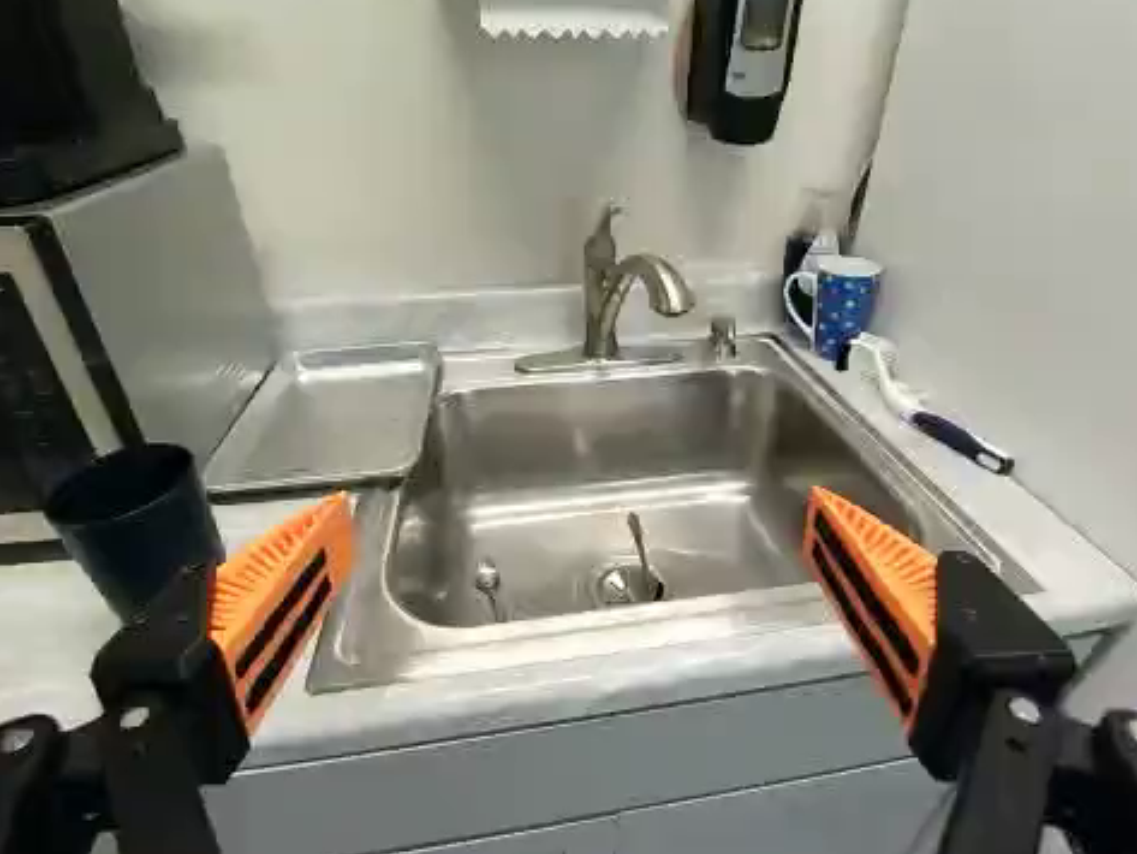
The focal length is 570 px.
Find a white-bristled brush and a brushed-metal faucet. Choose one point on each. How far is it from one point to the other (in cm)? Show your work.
White-bristled brush: pixel (871, 350), depth: about 81.9 cm
Brushed-metal faucet: pixel (609, 277), depth: about 77.4 cm
Difference across the image: about 39.0 cm
Depth difference = 81.9 - 77.4 = 4.5 cm
Straight-line distance = sqrt(difference across the image^2 + depth difference^2) = sqrt(39.0^2 + 4.5^2) = 39.3 cm
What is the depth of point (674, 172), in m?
0.88
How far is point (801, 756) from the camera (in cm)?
53.8
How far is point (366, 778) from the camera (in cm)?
44.7
